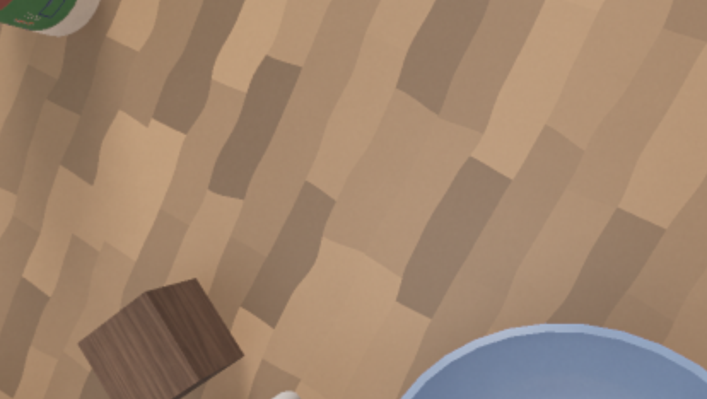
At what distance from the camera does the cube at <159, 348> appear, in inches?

Roughly 11.7 inches from the viewpoint.

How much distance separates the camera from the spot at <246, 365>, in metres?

I'd say 0.335 metres.

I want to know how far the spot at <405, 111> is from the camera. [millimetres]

About 310 millimetres.

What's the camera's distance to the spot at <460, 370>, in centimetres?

About 28.2 centimetres from the camera.

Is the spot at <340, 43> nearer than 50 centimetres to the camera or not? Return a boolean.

true

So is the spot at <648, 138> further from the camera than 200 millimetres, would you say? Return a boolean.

true

